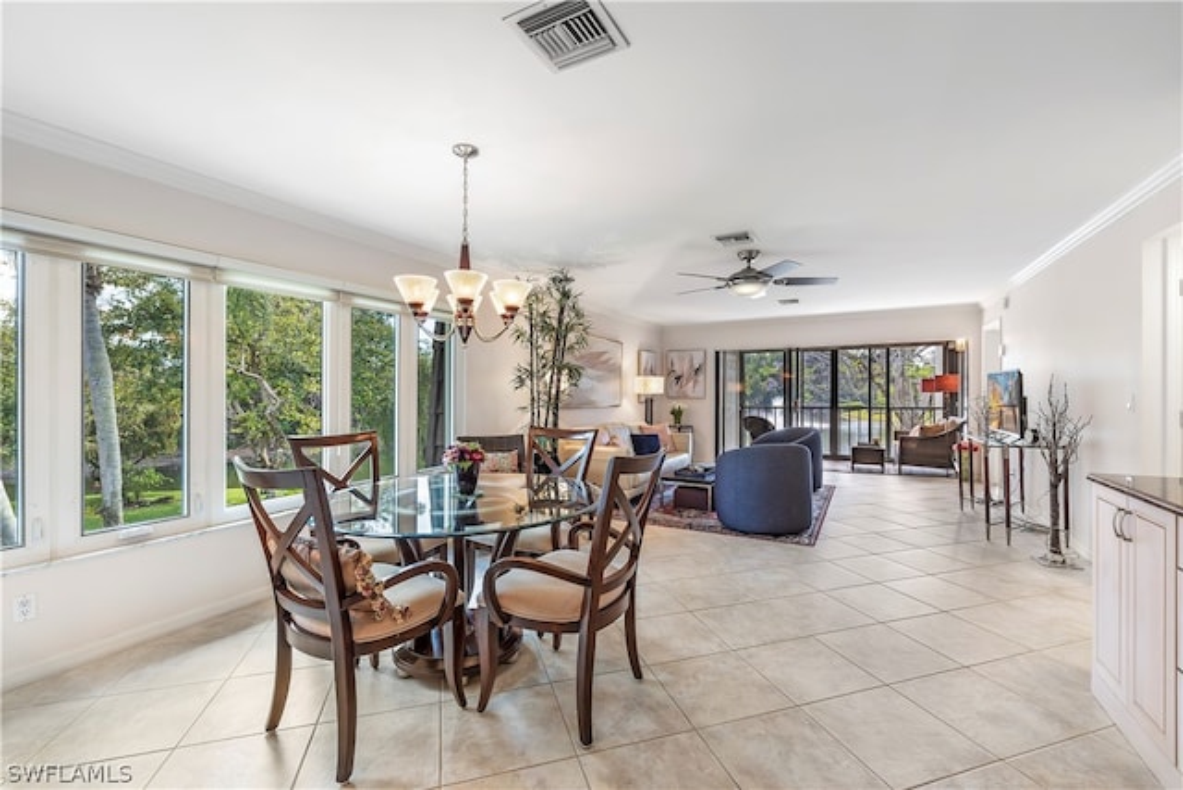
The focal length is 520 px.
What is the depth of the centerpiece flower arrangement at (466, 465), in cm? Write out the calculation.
Endpoints: (464, 442), (464, 495)
Physical size ≈ 27.4 cm
Apparent size = 495 - 442 = 53 px
Distance from the camera = focal length × physical size / apparent size = 520 × 27.4 / 53 = 268.8 cm
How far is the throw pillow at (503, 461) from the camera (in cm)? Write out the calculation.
Endpoints: (481, 467), (520, 466)
Physical size ≈ 33.4 cm
Apparent size = √((520 - 481)² + (467 - 466)²) = 39 px
Distance from the camera = focal length × physical size / apparent size = 520 × 33.4 / 39 = 445.3 cm
